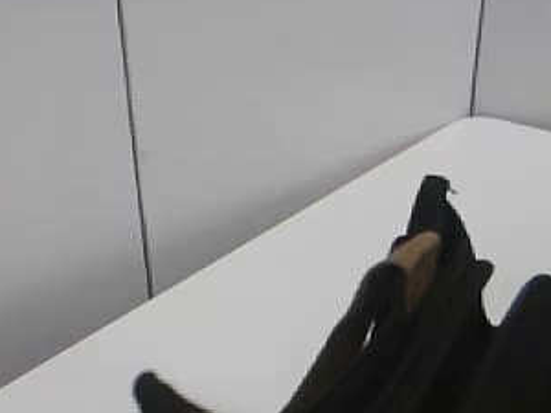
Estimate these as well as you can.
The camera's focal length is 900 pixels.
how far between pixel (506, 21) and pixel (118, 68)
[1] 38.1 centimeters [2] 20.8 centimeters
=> [1]
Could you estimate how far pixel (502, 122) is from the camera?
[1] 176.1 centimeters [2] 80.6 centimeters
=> [2]
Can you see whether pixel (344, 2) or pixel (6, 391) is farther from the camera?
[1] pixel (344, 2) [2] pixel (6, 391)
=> [1]
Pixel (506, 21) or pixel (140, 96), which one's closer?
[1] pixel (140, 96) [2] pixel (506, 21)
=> [1]
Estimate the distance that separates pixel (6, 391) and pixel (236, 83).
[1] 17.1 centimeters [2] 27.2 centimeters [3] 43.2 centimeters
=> [2]
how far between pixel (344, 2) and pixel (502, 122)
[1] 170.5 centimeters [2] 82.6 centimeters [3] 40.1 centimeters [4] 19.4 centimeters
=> [4]
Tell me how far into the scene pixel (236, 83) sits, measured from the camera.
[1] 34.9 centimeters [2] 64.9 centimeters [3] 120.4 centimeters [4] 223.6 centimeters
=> [2]
